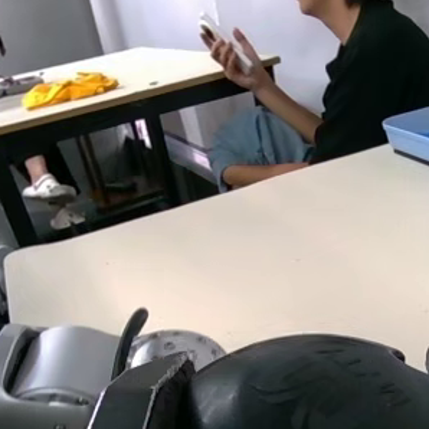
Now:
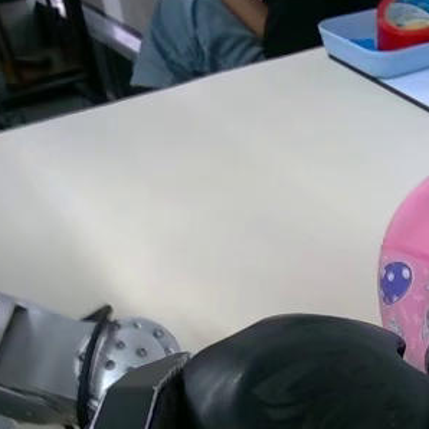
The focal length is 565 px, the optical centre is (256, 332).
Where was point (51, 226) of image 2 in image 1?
[105, 324]
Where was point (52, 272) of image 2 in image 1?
hidden
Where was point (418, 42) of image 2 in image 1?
out of view
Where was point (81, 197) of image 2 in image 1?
[139, 295]
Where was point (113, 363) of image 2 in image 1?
out of view
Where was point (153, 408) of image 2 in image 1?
on the gripper
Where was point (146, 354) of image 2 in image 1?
out of view
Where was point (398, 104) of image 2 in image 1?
out of view
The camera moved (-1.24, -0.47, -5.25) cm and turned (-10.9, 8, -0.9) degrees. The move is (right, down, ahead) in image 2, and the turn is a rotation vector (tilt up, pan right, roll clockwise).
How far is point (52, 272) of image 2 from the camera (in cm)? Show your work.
Same point in image 1: hidden, so can't triangulate
Depth by eye ≈ 49.3 cm
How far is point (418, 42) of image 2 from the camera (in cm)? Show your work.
Same point in image 1: out of view, so can't triangulate
Depth by eye ≈ 72.7 cm
